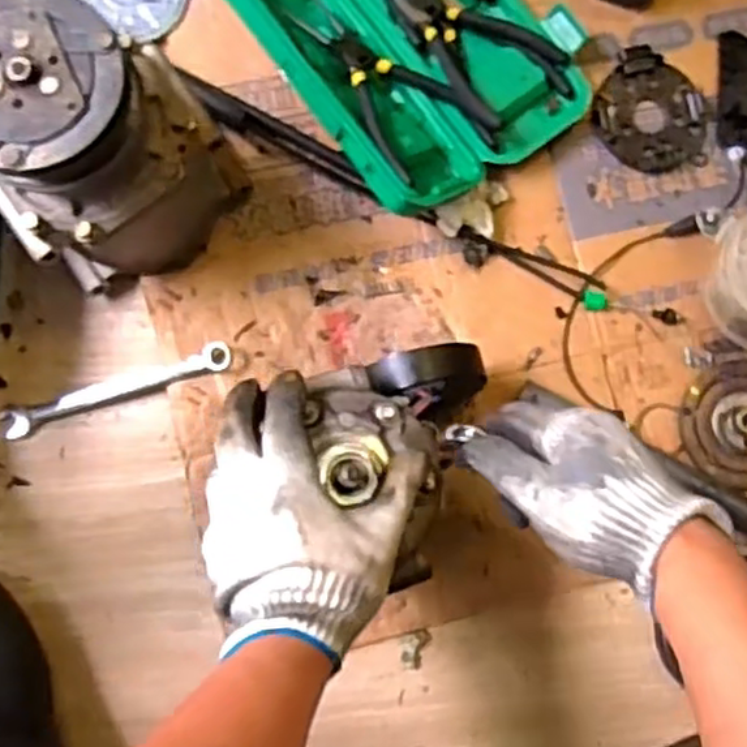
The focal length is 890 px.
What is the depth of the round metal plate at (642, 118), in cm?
71.9
